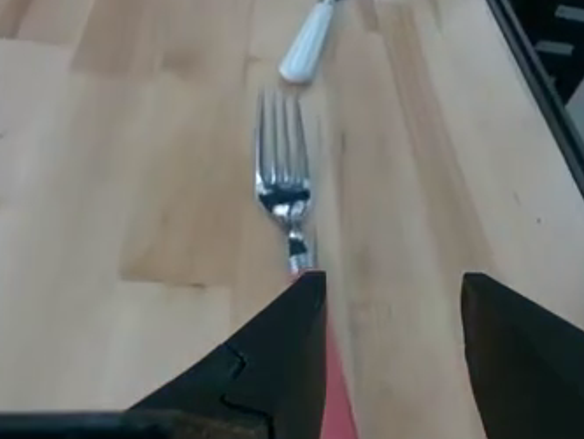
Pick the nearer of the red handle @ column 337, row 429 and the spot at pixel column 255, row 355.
the spot at pixel column 255, row 355
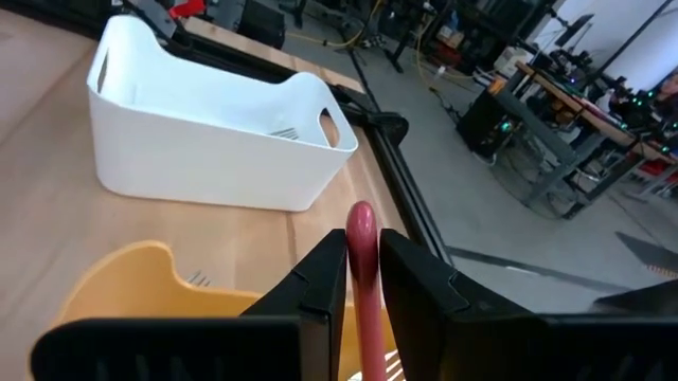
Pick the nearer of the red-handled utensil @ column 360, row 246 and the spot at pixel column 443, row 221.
the red-handled utensil @ column 360, row 246
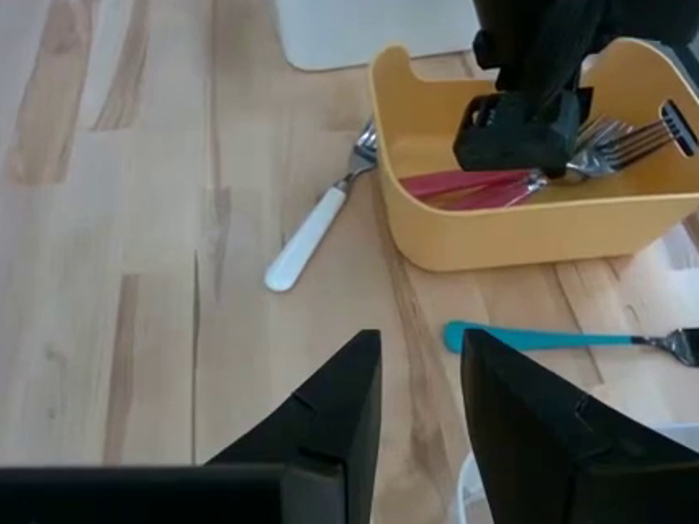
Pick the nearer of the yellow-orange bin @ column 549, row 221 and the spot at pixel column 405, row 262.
the yellow-orange bin @ column 549, row 221
